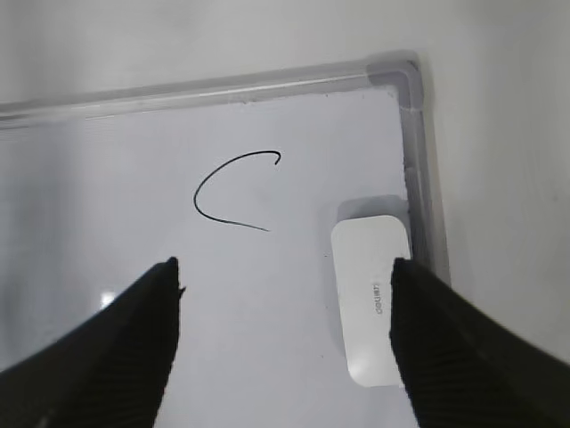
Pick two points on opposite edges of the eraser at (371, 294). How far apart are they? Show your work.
Physical size ≈ 13.3 cm
Edge pixels: (369, 216), (374, 386)
Apparent size = √((374 - 369)² + (386 - 216)²) = 170 px
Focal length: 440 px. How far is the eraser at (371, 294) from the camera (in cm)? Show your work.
Distance = focal length × physical size / apparent size = 440 × 13.3 / 170 = 34.4 cm
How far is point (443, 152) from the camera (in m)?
0.377
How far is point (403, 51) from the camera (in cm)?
38.9
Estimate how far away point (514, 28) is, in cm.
37.4
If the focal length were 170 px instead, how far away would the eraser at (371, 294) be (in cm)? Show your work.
Distance = focal length × physical size / apparent size = 170 × 13.3 / 170 = 13.3 cm
